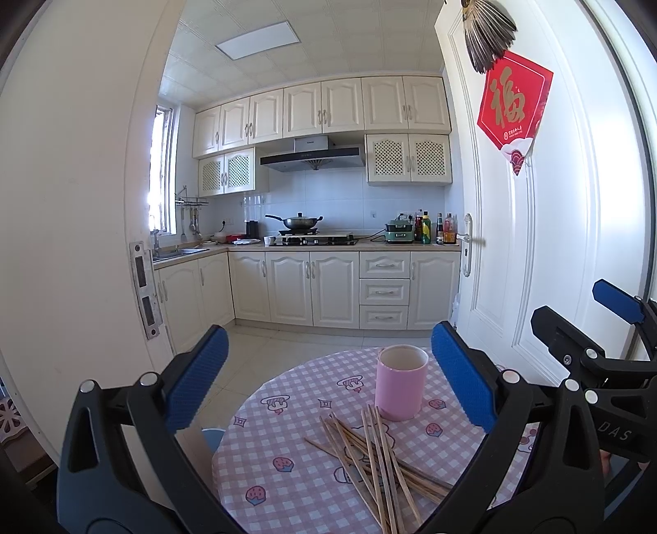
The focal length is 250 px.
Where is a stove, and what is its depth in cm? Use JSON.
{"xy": [308, 238], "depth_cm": 218.5}
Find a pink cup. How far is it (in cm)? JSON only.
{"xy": [405, 379], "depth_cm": 31.7}
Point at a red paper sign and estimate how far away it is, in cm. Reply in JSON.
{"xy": [516, 91], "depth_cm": 43.7}
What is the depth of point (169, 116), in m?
1.964
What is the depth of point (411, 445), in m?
0.273
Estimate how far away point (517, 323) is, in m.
0.546
